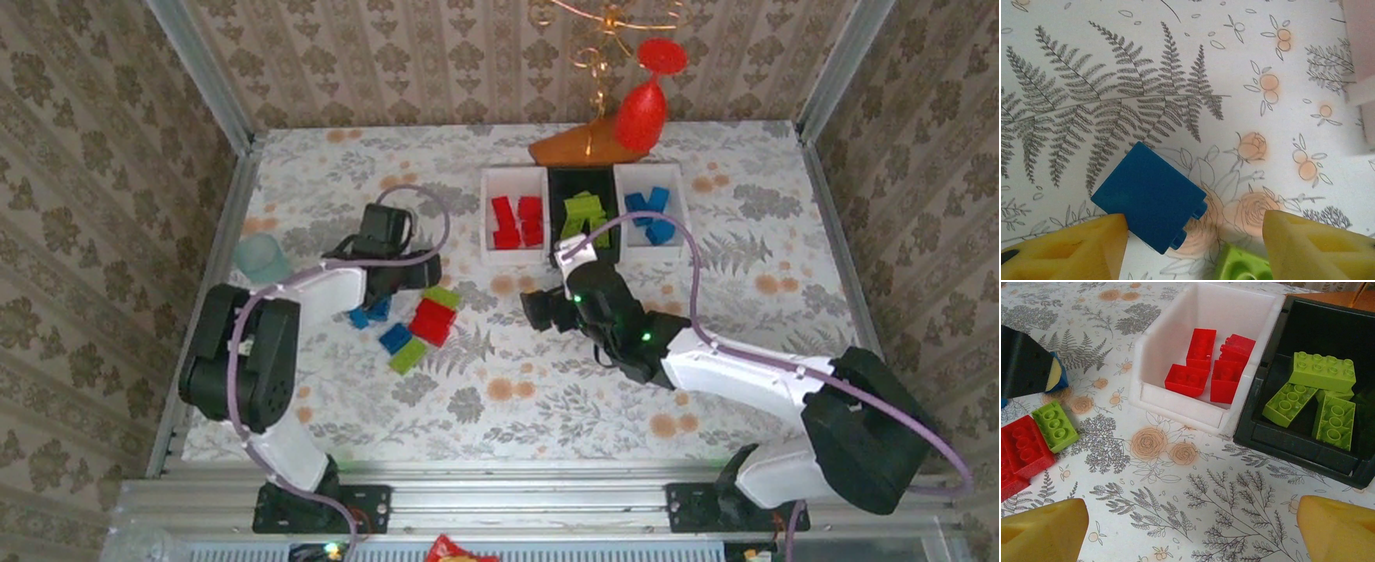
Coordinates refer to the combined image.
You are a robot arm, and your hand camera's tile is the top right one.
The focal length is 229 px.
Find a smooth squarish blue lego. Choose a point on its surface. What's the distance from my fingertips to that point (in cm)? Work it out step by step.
Where the fingertips would meet: at (1194, 223), depth ≈ 9.4 cm
Smooth squarish blue lego: at (1149, 195), depth ≈ 9.3 cm
Ahead = object depth − fingertip depth = 9.3 − 9.4 = -0.1 cm
Right of the fingertips ≈ -1.8 cm
Down from the fingertips ≈ -1.2 cm
Straight-line distance = √(ahead² + right² + down²) = √((-0.1)² + (-1.8)² + (-1.2)²) = 2.2 cm
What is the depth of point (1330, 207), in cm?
14.1
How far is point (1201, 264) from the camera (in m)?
0.12
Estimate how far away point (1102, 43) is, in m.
0.14
